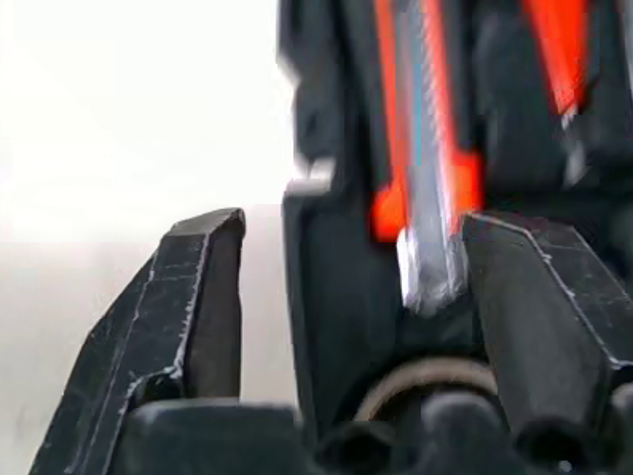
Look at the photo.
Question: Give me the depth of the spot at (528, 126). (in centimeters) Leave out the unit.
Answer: 16.1

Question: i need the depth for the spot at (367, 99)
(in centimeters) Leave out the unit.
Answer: 16.5

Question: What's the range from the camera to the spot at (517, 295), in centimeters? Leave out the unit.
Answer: 8.5

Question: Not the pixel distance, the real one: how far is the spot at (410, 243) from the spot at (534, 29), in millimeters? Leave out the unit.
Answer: 66

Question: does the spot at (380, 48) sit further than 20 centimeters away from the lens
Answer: no

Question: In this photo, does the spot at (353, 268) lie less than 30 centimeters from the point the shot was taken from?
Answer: yes

